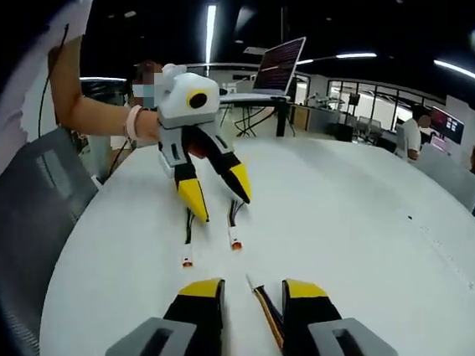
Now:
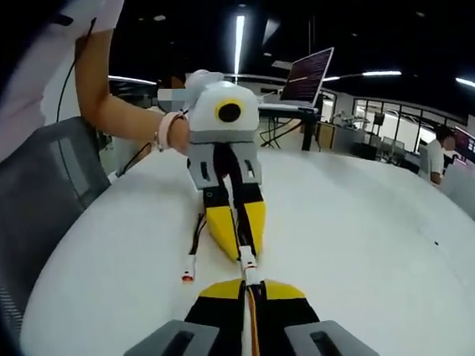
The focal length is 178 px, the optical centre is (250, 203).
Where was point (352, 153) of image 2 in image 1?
[328, 134]
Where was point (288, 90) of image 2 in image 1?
[260, 79]
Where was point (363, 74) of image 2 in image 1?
[337, 56]
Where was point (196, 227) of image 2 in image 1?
[187, 220]
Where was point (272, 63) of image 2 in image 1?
[244, 49]
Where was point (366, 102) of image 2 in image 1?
[341, 83]
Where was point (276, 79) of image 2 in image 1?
[249, 65]
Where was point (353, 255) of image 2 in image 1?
[329, 231]
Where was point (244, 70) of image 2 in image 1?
[216, 59]
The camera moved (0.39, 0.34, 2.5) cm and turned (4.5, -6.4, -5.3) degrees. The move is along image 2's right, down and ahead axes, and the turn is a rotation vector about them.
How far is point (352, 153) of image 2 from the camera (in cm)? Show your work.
In image 1: (328, 134)
Lens distortion: too large to triangulate
Depth by eye ≈ 442.5 cm
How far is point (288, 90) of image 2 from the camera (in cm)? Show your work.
In image 1: (260, 79)
Lens distortion: too large to triangulate
Depth by eye ≈ 64.8 cm
